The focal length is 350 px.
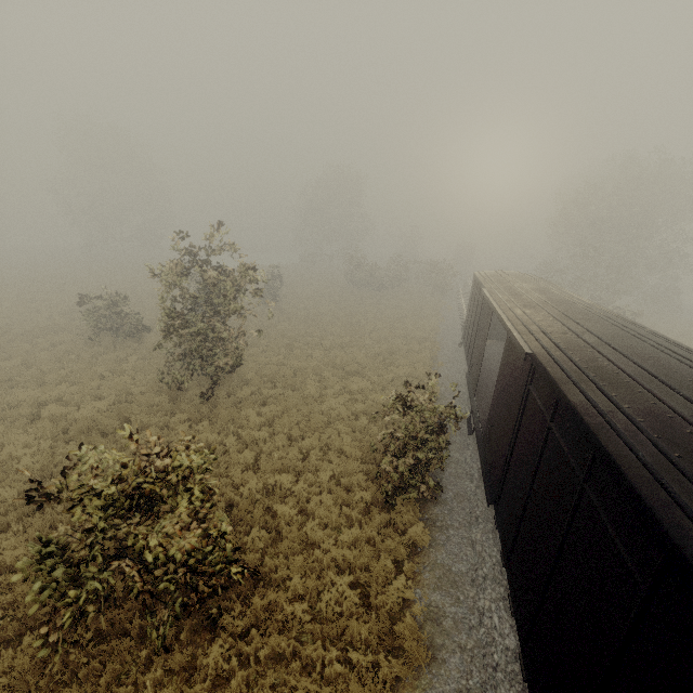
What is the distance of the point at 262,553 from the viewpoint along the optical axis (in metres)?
8.20

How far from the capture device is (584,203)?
3022cm

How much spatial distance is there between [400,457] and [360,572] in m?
2.90

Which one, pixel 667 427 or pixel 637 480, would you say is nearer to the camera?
pixel 637 480

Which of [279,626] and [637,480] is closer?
[637,480]

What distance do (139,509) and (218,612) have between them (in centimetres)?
231

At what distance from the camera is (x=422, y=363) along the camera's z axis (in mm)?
19219

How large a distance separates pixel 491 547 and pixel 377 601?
2.90 m

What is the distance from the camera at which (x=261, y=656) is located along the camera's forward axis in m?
6.07

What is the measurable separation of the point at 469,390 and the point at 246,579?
9277 mm

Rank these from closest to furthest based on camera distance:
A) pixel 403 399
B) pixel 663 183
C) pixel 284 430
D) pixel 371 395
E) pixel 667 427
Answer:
pixel 667 427 < pixel 403 399 < pixel 284 430 < pixel 371 395 < pixel 663 183

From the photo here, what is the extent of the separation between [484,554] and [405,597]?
208cm

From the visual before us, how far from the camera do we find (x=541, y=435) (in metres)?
5.46

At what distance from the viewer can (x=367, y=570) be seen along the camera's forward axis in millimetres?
7965

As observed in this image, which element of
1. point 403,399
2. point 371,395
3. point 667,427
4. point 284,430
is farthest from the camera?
point 371,395

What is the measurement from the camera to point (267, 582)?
7555 millimetres

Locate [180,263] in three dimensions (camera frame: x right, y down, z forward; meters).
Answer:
(-5.58, -2.78, 11.63)

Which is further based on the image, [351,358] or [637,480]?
[351,358]

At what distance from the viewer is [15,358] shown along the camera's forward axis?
52.0 feet

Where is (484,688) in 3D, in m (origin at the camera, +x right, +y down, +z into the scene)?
(2.24, 5.55, 5.63)
